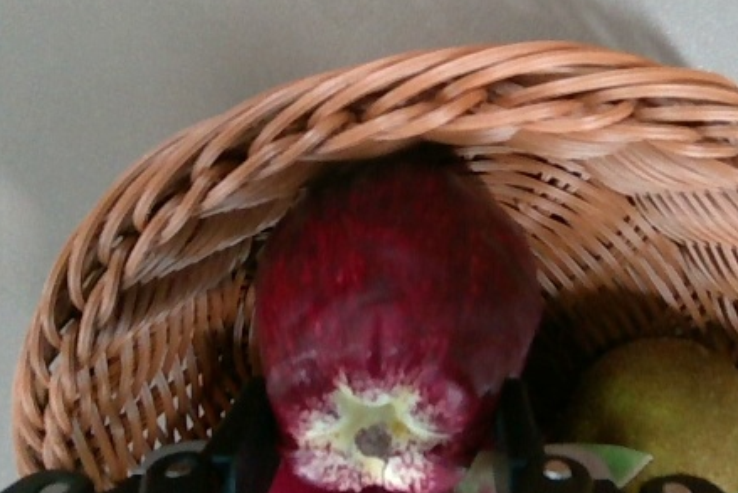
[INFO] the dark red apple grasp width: 2.3 in.
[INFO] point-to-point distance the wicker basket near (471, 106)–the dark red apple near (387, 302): 1.6 in.
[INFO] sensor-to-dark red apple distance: 4.9 in.
